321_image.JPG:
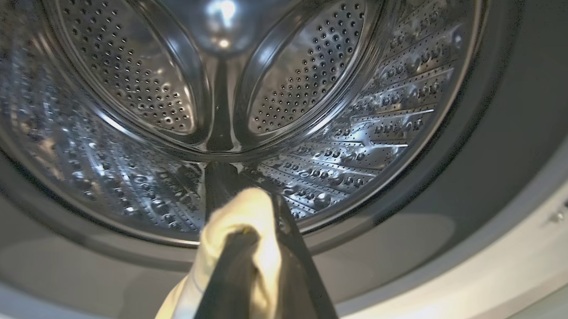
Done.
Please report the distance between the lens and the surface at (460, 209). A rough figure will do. 7 inches.
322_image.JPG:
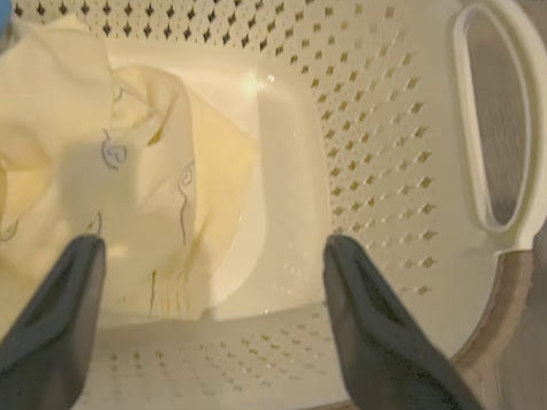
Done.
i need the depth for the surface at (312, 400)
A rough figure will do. 8 inches.
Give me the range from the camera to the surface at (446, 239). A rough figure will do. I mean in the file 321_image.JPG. 7 inches.
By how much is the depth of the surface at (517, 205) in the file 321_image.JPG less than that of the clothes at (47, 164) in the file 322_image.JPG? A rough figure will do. 5 inches.
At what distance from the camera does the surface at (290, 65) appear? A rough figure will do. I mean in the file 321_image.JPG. 17 inches.
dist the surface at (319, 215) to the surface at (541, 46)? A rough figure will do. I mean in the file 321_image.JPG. 8 inches.
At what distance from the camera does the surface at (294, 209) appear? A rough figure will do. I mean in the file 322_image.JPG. 14 inches.
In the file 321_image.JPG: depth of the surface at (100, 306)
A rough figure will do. 6 inches.
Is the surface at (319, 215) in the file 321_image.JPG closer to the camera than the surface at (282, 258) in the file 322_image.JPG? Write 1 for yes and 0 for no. 1
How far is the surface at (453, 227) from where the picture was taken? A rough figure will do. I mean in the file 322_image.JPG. 10 inches.
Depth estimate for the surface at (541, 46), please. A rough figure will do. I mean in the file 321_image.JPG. 5 inches.
